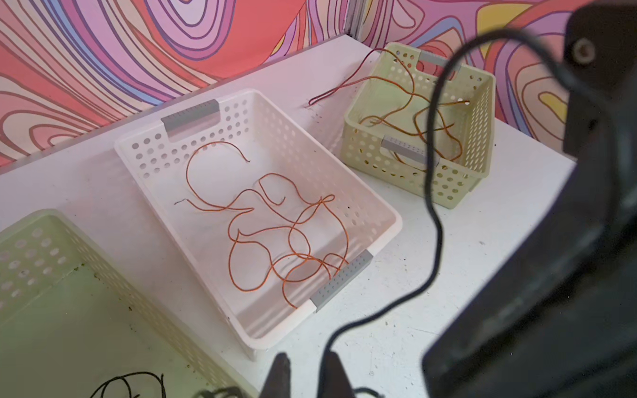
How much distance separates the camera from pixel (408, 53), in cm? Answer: Pixel (408, 53) sits about 63.7 cm away.
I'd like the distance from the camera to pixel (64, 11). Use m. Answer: The depth is 0.402 m.
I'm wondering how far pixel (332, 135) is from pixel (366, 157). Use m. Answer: Straight line: 0.101 m.
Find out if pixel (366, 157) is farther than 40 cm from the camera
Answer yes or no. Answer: yes
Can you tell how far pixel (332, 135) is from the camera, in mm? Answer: Somewhere near 562 mm.
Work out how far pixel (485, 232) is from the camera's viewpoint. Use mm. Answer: It's 478 mm away.
